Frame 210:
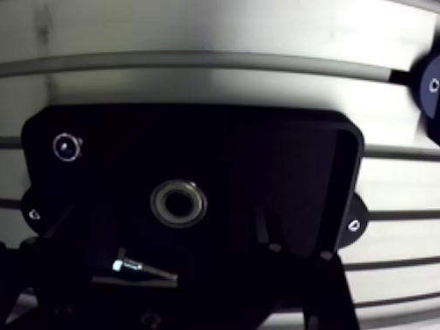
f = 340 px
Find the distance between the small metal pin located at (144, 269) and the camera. 221 mm.
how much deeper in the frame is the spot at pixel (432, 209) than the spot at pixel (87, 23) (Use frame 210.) 55 mm.
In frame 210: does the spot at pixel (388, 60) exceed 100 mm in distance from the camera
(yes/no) Yes.
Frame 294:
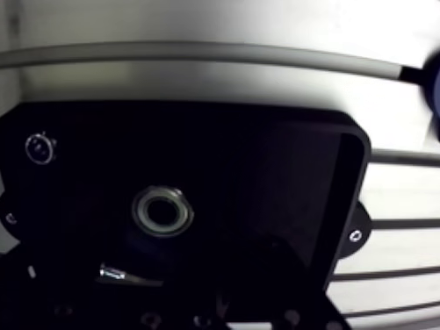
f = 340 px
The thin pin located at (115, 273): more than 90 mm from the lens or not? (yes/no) Yes.
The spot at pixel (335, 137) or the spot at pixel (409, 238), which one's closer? The spot at pixel (335, 137).
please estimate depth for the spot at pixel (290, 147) 168 mm.
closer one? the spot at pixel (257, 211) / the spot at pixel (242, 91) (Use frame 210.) The spot at pixel (257, 211).
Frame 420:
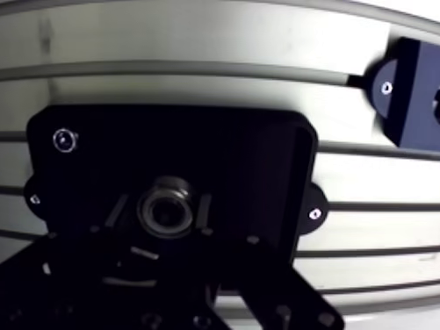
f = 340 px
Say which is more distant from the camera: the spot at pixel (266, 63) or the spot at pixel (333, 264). The spot at pixel (333, 264).
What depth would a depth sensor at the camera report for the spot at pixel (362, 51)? 201 mm.
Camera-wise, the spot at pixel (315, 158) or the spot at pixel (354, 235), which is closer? The spot at pixel (315, 158).
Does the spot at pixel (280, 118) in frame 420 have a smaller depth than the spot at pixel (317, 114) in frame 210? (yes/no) No.
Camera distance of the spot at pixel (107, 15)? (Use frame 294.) 143 mm.
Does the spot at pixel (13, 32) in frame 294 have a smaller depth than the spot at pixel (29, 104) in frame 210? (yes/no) Yes.
